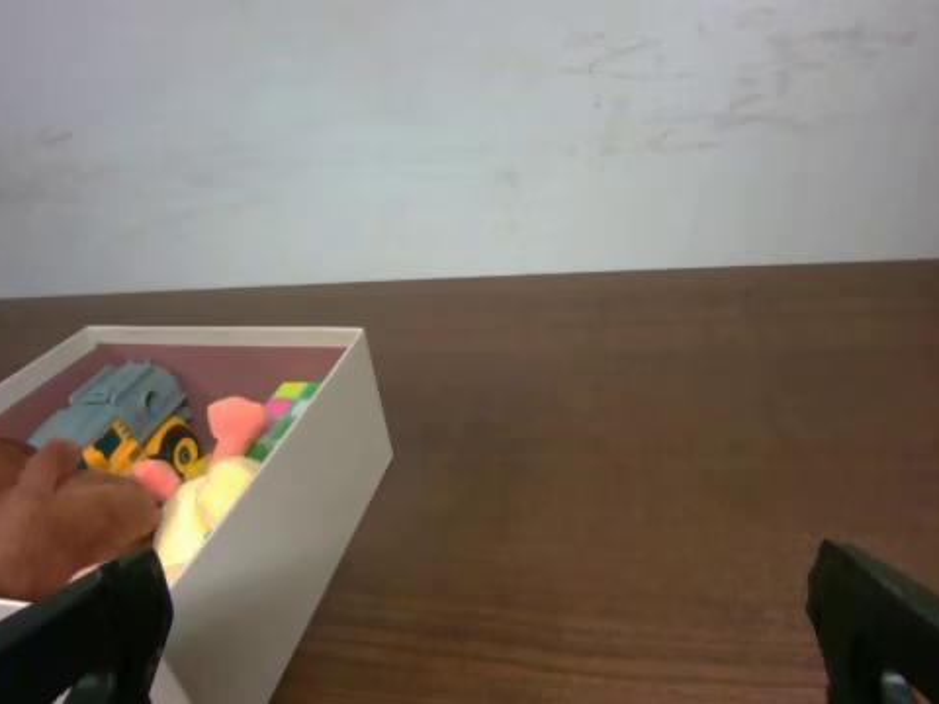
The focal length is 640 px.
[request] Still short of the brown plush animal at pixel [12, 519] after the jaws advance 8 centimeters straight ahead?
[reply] yes
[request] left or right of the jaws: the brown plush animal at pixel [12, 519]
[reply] It's left for the brown plush animal at pixel [12, 519].
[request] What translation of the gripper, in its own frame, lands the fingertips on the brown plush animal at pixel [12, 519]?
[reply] The fingertips will meet the brown plush animal at pixel [12, 519] after a gripper-frame move of 20.1 centimeters to the left, 10.9 centimeters down and 14.4 centimeters forward.
